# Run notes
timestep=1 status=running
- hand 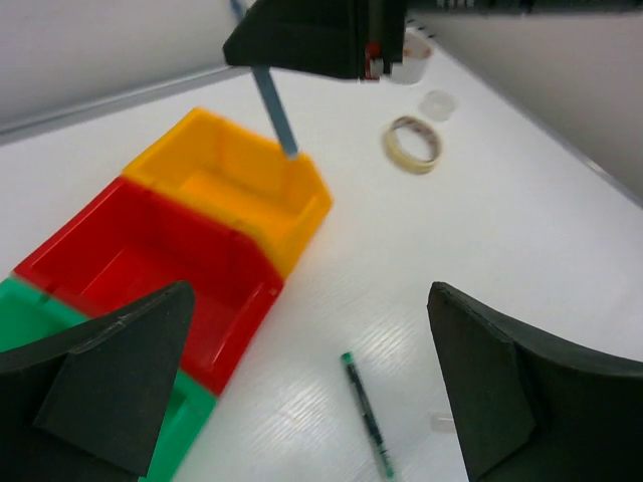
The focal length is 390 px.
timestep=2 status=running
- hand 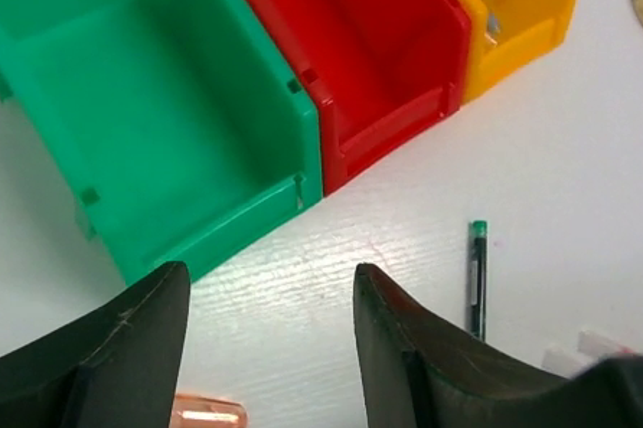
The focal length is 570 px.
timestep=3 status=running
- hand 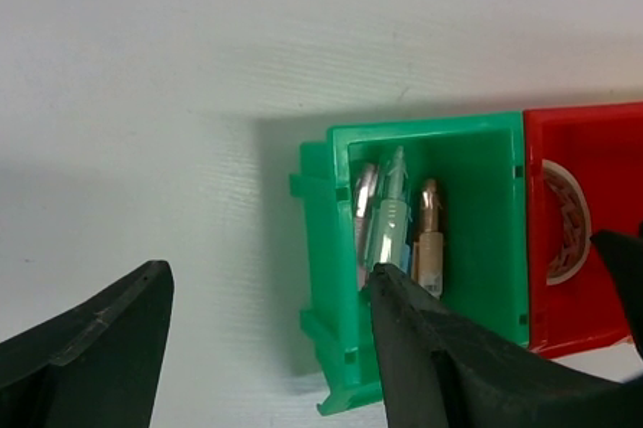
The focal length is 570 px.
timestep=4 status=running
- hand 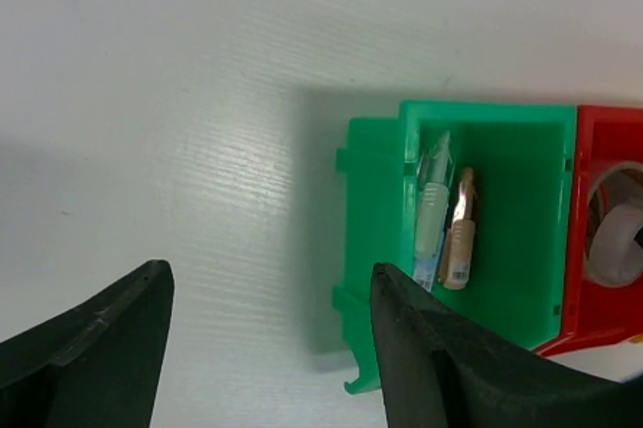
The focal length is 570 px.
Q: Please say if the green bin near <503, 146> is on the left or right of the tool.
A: Right.
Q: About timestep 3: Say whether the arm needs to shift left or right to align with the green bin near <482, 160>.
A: Right.
